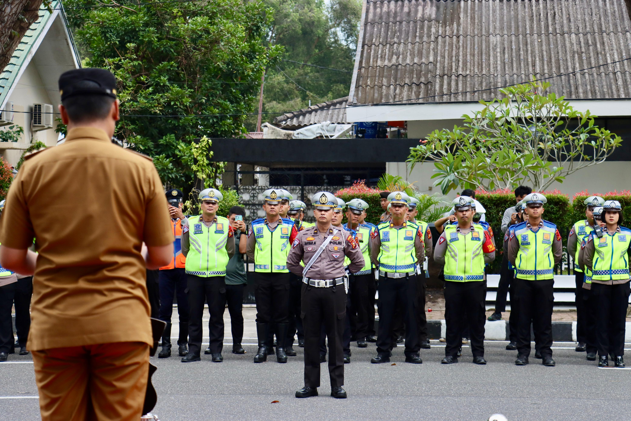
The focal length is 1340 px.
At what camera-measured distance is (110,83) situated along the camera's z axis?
231 inches

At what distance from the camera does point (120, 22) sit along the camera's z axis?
118 ft

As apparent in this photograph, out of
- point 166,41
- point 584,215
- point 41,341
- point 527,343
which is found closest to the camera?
point 41,341

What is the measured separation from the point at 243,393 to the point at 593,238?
224 inches

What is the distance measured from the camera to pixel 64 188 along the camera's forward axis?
17.8 ft

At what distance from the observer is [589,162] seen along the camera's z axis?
30719 mm

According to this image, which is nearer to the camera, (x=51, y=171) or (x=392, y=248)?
(x=51, y=171)

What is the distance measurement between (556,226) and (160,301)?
5.82m

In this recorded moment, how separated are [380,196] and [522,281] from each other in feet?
27.6

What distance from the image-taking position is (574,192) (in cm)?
3528

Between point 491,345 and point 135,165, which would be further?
point 491,345

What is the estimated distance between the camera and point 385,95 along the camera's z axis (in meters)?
35.9

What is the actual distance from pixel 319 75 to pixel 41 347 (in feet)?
243

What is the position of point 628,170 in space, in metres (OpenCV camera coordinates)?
(8.15, -1.04, 34.91)

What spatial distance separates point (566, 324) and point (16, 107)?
58.9 feet

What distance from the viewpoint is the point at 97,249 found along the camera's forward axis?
539 cm

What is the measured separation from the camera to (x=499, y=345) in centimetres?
1959

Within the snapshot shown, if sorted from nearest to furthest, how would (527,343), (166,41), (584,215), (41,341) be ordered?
(41,341), (527,343), (584,215), (166,41)

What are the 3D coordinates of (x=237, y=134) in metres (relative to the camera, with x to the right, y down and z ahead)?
(-2.34, -2.26, 40.03)

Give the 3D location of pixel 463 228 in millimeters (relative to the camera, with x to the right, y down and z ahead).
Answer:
(1959, 236, 17750)

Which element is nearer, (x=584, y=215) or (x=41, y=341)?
(x=41, y=341)

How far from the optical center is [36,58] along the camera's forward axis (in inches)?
1437

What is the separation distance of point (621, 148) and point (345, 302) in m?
20.5
